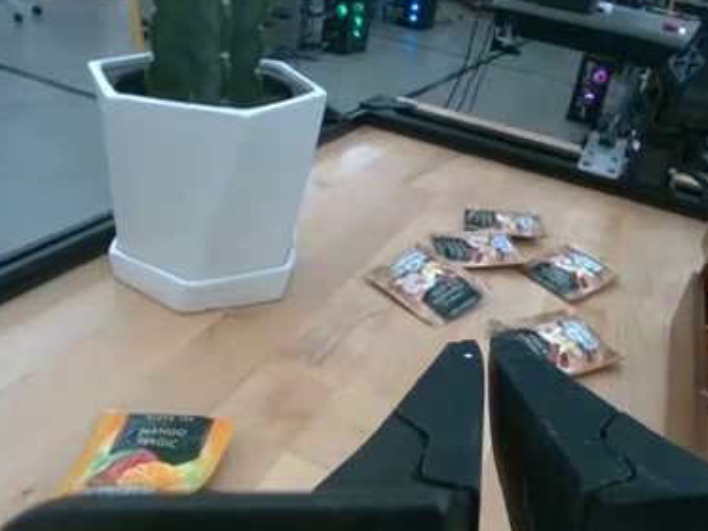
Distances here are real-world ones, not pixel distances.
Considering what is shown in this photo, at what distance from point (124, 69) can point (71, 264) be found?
13.6cm

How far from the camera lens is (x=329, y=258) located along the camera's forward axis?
0.49 m

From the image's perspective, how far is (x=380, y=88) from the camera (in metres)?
3.10

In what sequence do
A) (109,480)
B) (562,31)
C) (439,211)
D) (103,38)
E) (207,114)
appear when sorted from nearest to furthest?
(109,480) < (207,114) < (439,211) < (562,31) < (103,38)

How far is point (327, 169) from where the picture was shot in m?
0.66

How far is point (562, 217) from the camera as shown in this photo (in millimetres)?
625

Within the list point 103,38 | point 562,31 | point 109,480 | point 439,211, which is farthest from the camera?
point 103,38

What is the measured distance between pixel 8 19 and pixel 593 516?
4.79 m

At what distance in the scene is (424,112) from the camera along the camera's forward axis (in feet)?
2.75

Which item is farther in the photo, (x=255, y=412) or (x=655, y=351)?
(x=655, y=351)

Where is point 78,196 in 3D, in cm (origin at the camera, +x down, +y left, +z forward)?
(-23.3, 90.8, 214.8)

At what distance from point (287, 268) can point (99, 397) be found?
140mm

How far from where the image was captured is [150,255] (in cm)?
39.9

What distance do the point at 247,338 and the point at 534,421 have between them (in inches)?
13.06

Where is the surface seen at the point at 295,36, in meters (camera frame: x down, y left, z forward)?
(-1.314, 0.329, 3.541)

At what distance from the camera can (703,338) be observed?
0.35 metres

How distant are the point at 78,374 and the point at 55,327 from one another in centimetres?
4.8

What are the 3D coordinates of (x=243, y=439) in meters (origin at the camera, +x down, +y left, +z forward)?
(0.088, 0.055, 0.322)

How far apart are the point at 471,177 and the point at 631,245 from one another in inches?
7.65

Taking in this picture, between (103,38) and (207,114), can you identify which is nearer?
(207,114)

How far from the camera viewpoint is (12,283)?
0.40 m

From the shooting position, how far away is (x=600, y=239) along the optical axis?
588 millimetres

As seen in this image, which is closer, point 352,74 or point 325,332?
point 325,332
